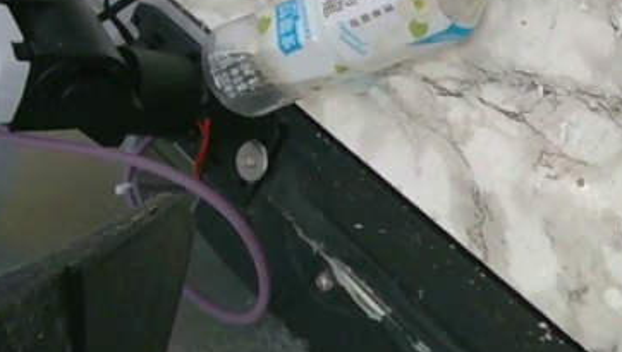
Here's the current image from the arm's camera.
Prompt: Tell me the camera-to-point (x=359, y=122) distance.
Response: 0.473 m

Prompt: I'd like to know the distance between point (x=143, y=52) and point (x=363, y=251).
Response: 0.206 m

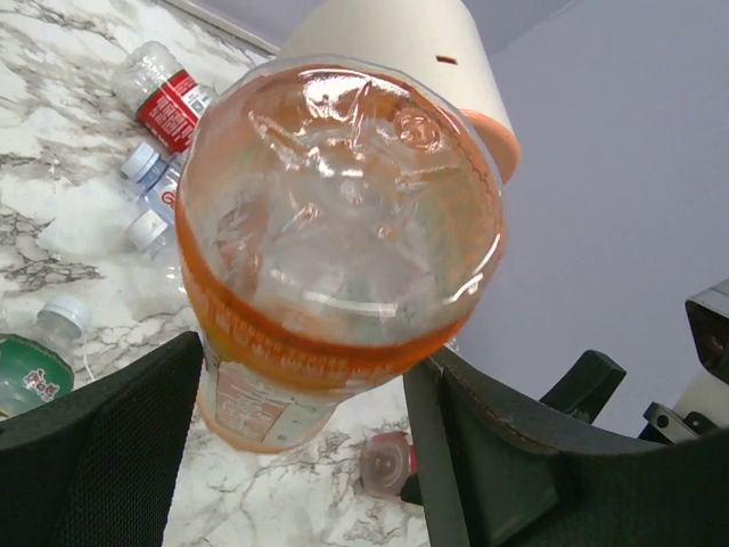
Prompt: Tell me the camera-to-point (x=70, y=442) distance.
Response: 0.070 m

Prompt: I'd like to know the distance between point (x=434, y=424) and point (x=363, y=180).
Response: 0.056 m

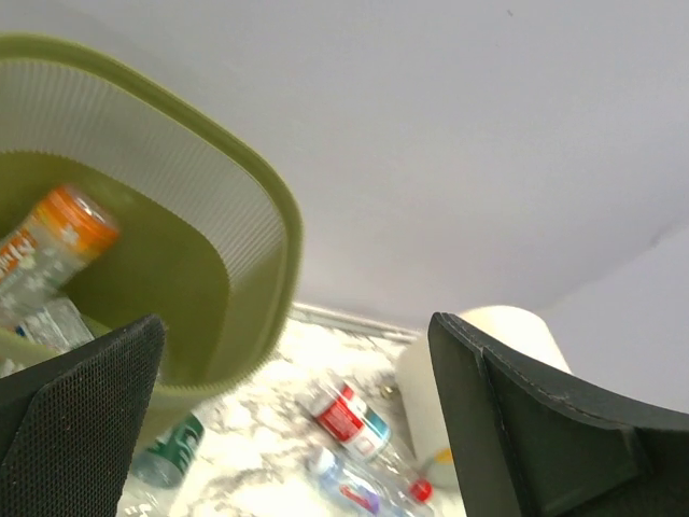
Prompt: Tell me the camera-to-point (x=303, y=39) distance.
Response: 0.425 m

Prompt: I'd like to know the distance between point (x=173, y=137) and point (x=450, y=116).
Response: 0.306 m

